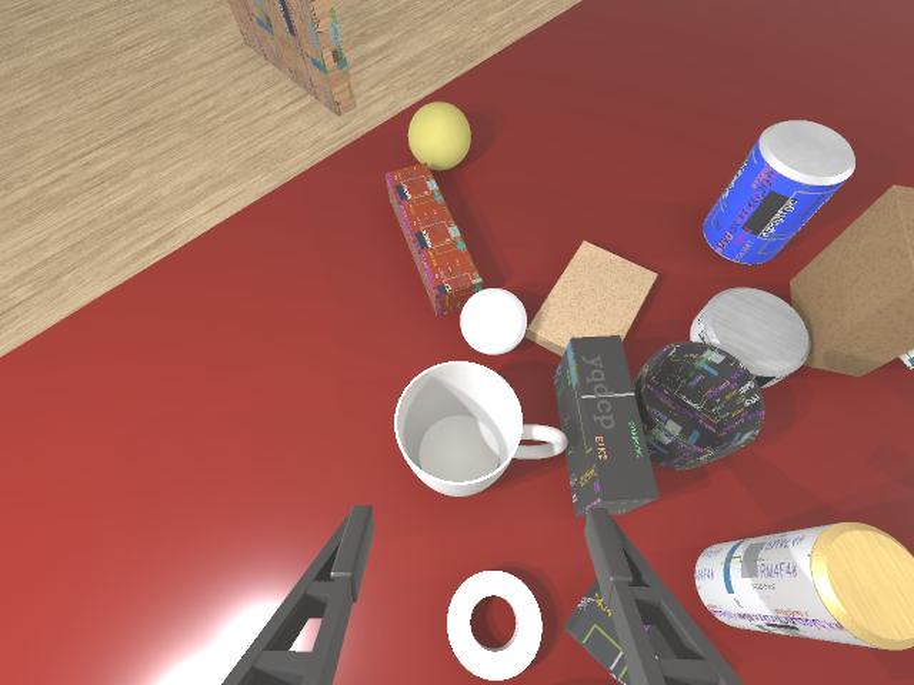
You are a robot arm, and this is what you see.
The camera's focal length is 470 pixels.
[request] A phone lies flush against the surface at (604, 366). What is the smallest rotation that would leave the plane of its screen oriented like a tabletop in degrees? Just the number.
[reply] 0
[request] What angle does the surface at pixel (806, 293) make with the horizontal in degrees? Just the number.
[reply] 90
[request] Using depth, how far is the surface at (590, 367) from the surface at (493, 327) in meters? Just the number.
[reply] 0.084
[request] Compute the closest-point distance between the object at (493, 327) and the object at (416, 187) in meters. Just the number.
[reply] 0.009
